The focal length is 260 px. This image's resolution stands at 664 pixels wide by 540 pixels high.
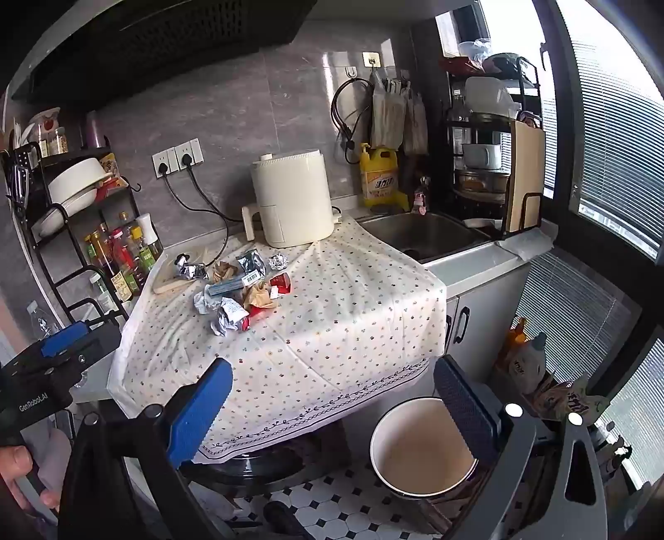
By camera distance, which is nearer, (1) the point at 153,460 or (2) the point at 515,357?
(1) the point at 153,460

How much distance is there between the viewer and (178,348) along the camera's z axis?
429 mm

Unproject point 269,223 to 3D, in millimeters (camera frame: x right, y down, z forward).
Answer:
(-173, -169, 680)

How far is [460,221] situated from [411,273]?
375 mm

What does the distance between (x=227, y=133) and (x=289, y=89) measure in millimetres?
258

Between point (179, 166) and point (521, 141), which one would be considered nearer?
point (521, 141)

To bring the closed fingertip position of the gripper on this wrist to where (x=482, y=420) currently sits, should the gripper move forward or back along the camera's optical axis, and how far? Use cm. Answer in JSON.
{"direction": "back", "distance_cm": 6.4}

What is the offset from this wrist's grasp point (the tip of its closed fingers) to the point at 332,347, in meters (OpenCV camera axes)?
(0.001, 0.074, 0.311)

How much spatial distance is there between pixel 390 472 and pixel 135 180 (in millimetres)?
1212

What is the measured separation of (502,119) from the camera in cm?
48.9

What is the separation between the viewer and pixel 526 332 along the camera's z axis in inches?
30.64

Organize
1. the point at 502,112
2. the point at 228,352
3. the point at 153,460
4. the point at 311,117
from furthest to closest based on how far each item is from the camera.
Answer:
the point at 311,117 → the point at 502,112 → the point at 228,352 → the point at 153,460

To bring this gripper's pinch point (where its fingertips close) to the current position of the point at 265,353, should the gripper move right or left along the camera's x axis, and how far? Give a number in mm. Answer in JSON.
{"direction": "left", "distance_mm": 113}

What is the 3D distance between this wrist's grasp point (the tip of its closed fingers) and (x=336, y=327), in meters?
0.308

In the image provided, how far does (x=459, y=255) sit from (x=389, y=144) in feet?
1.627

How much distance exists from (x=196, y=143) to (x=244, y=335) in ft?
2.174

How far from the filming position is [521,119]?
0.423 metres

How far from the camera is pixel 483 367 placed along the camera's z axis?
0.815m

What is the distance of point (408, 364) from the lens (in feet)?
1.796

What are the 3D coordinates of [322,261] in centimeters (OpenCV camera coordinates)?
(-2.2, -5.8, 62.8)

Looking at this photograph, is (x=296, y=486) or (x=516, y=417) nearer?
(x=516, y=417)

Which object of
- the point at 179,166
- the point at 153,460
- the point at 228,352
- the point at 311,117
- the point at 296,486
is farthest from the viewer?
the point at 296,486

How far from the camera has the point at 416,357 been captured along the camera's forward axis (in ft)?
1.780

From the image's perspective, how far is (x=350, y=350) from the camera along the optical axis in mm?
457

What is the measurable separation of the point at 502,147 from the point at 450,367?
0.978m

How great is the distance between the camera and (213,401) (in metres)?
0.091

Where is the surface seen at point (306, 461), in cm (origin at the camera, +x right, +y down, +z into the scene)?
(-8.6, 60.6, 72.0)
